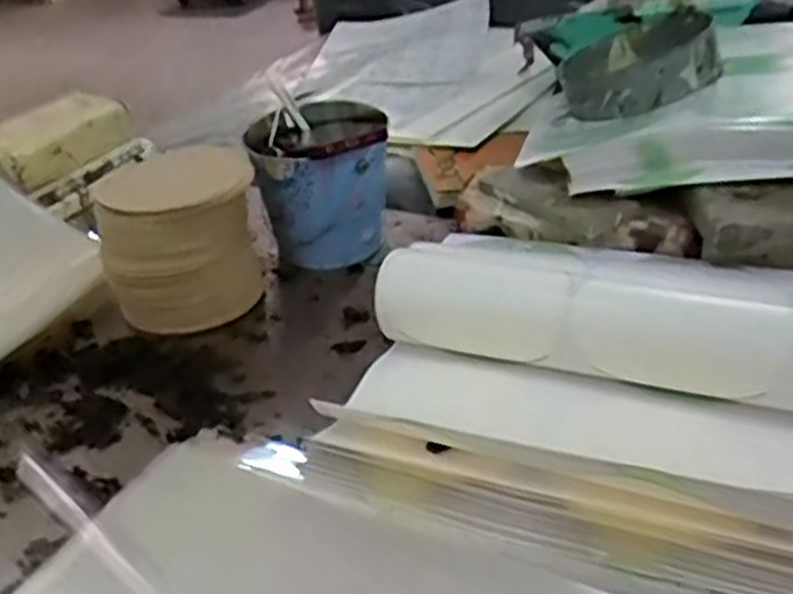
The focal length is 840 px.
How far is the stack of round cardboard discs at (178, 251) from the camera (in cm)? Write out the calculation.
Endpoints: (182, 147), (182, 334)
Actual size ≈ 18.3 cm
Apparent size = 334 - 147 = 187 px
Depth = focal length * actual size / apparent size = 840 * 18.3 / 187 = 82.2 cm
